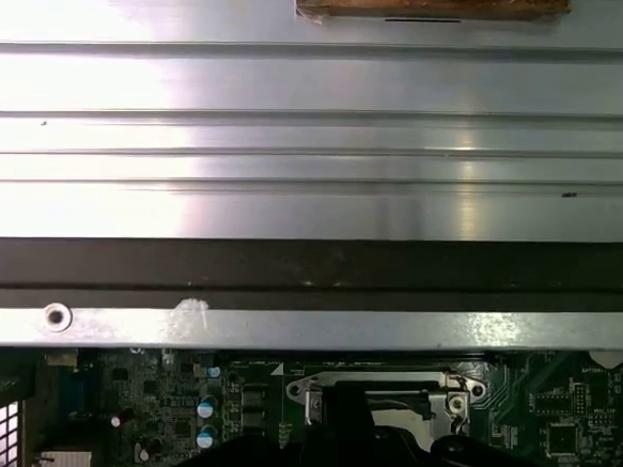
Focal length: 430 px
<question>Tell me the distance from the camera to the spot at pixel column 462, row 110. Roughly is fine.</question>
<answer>~252 mm</answer>
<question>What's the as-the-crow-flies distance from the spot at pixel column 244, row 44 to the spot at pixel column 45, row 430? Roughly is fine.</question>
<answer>~226 mm</answer>
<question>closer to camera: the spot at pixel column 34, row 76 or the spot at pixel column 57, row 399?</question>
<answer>The spot at pixel column 57, row 399</answer>
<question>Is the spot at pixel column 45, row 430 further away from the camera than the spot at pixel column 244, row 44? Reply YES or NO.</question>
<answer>NO</answer>
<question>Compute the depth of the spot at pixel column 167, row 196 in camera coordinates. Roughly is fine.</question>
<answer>~251 mm</answer>
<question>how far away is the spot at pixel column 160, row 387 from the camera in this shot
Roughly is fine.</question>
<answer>~217 mm</answer>
